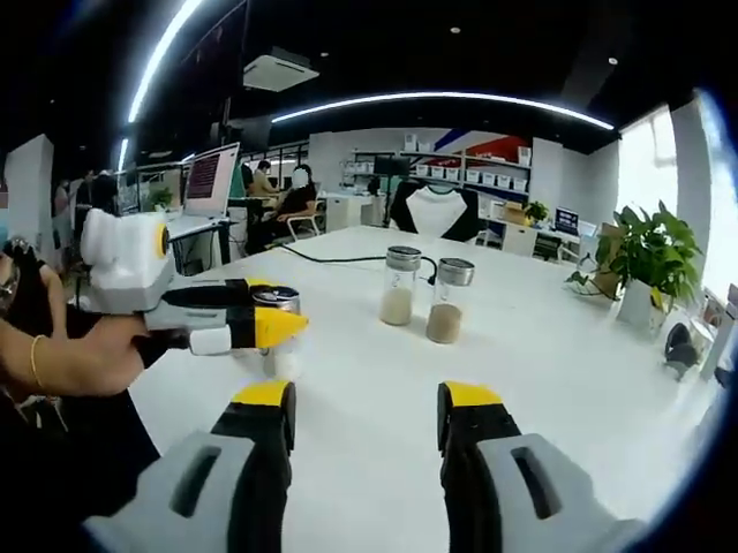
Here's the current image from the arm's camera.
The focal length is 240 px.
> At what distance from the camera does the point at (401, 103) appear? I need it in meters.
4.12
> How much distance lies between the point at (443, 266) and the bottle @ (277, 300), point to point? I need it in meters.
0.23
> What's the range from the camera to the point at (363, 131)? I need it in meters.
4.99
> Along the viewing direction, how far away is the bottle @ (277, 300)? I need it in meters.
0.19
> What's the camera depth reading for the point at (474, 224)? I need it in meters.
1.10
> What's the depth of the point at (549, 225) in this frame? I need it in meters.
2.41
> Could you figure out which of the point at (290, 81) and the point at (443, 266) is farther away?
point at (290, 81)
